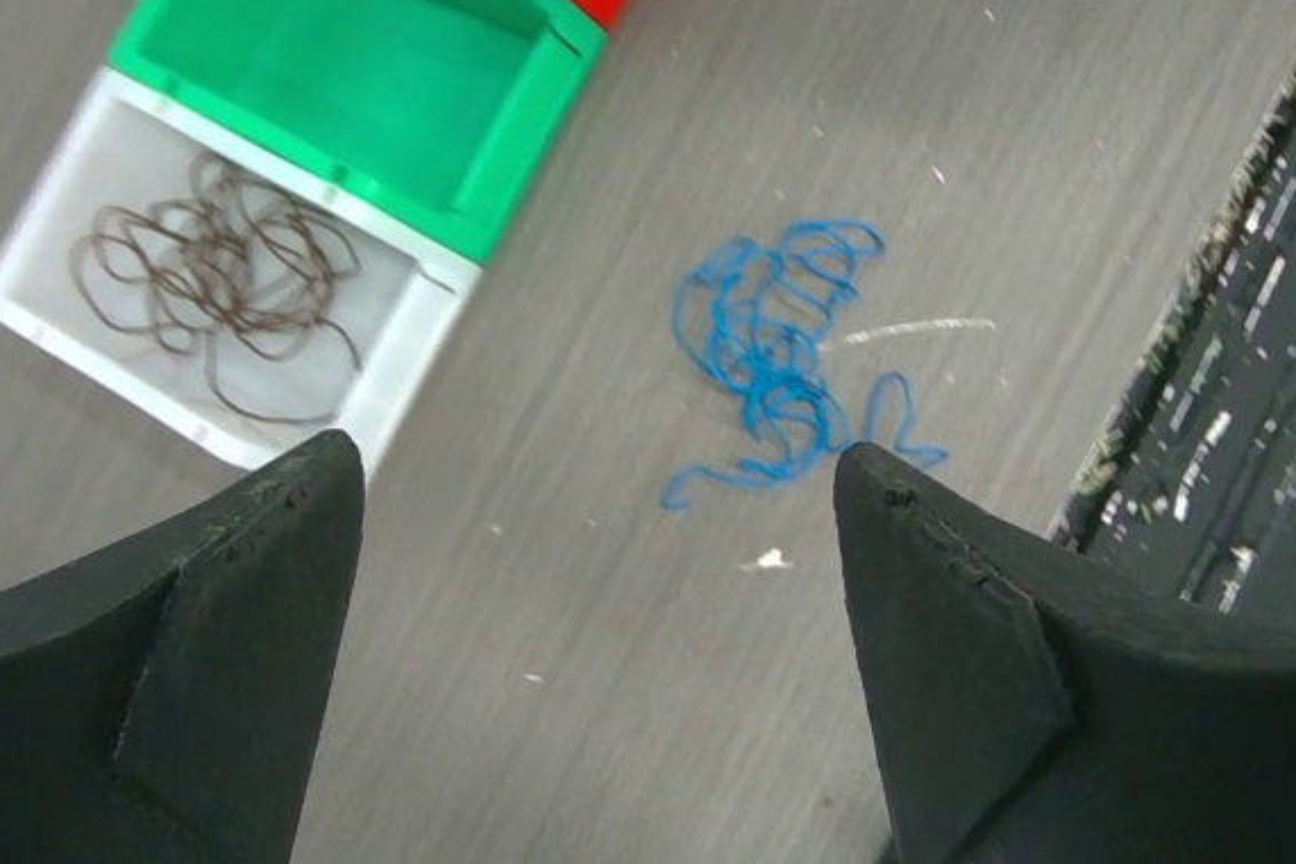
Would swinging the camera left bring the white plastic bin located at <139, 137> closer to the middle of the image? yes
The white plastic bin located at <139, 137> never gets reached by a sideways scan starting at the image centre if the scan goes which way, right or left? right
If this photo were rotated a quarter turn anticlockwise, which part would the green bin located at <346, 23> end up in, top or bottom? bottom
